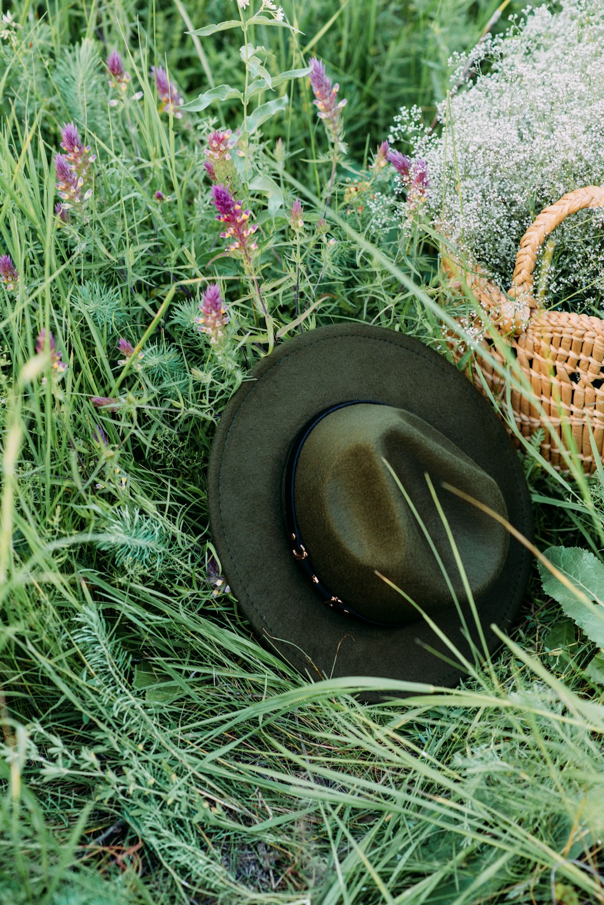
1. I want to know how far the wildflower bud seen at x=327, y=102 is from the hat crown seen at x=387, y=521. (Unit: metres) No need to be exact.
around 0.40 metres
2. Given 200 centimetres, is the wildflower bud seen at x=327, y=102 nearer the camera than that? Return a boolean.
true
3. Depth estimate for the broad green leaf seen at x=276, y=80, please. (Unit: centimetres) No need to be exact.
around 85 centimetres
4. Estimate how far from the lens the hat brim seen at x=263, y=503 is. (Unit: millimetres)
around 865 millimetres
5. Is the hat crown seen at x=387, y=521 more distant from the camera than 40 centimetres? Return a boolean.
true
